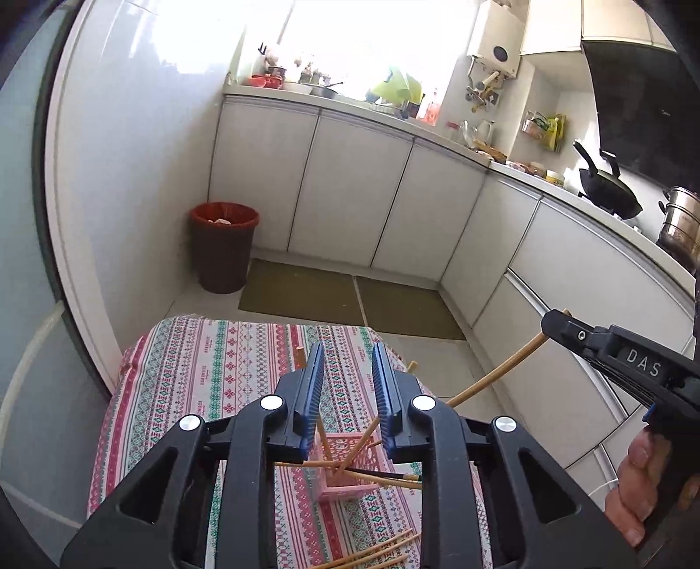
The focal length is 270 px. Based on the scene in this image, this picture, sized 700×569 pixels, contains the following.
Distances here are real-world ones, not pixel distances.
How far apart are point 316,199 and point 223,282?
50.6 centimetres

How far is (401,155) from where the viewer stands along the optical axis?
1016 millimetres

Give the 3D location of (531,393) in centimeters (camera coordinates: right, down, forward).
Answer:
(60.3, 35.8, 69.7)

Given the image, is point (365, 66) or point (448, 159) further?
point (365, 66)

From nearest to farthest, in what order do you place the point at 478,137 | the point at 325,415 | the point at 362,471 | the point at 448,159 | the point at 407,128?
the point at 362,471, the point at 325,415, the point at 407,128, the point at 448,159, the point at 478,137

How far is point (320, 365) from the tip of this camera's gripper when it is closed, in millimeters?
28

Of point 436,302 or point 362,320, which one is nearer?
point 362,320

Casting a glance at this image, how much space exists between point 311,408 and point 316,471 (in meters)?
0.287

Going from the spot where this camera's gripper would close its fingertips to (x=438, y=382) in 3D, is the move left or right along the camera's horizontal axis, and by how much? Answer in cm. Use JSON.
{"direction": "right", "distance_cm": 31.9}

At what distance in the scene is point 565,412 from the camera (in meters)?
0.539

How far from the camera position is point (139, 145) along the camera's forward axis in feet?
1.322

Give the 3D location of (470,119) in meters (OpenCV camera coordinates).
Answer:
(0.782, -1.078, 1.374)

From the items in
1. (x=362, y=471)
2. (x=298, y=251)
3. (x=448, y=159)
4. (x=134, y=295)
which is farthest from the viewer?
(x=298, y=251)

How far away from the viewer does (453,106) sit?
1.344 meters

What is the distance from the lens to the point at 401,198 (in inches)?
44.38

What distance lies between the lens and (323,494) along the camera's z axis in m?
0.249

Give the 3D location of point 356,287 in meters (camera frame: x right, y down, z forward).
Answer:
(0.030, 0.006, 1.287)

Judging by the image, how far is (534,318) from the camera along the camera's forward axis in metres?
0.759

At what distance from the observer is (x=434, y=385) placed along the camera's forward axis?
2.901 feet

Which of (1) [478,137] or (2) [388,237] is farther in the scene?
(1) [478,137]

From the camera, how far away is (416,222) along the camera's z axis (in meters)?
1.198

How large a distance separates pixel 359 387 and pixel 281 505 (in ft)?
0.870

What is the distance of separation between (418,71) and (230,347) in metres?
1.775

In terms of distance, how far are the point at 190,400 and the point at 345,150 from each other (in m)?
0.992

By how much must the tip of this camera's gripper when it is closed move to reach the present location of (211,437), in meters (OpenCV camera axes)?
(-0.043, 0.012, -0.064)

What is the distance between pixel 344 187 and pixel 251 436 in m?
1.107

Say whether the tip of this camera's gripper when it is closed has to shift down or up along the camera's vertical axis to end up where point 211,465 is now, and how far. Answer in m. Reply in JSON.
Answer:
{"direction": "down", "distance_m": 0.020}
